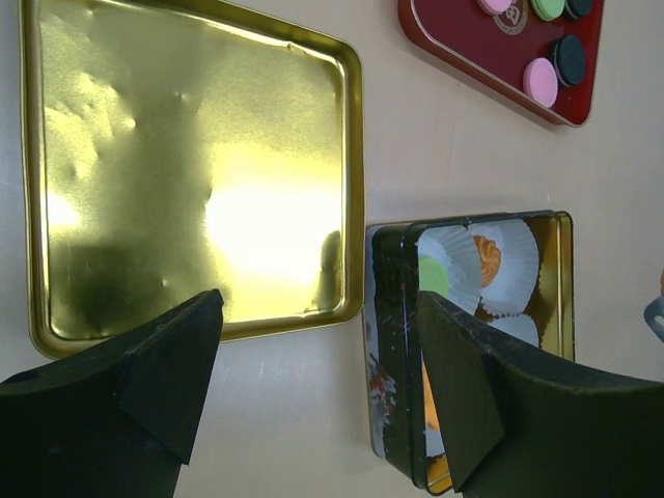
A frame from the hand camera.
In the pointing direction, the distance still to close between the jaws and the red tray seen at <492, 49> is 25.8 centimeters.
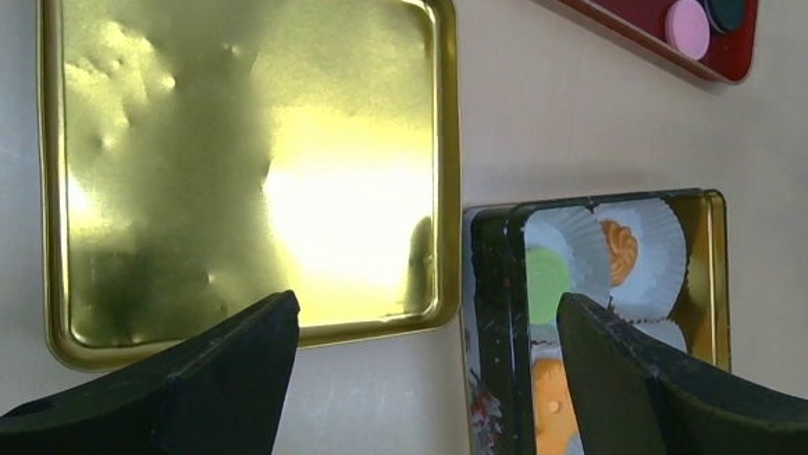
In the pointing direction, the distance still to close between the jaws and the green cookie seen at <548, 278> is 9.7 centimeters.
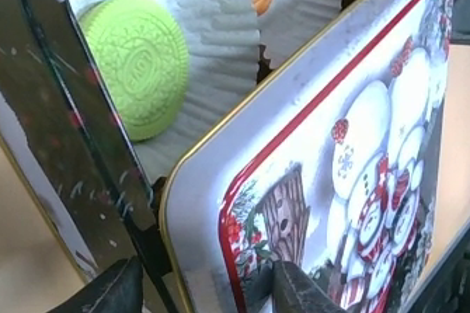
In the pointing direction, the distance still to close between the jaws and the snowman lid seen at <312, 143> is 2.3 centimeters.
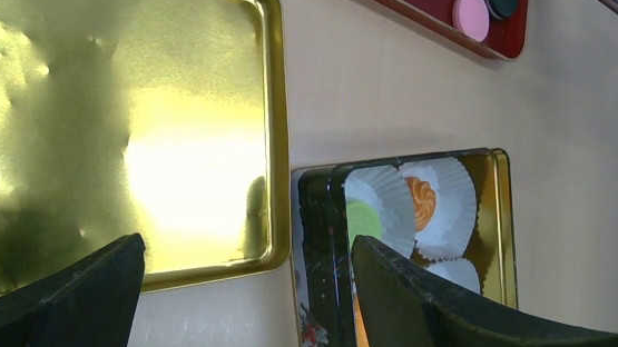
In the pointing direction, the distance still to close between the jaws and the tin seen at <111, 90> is 10.2 centimeters.
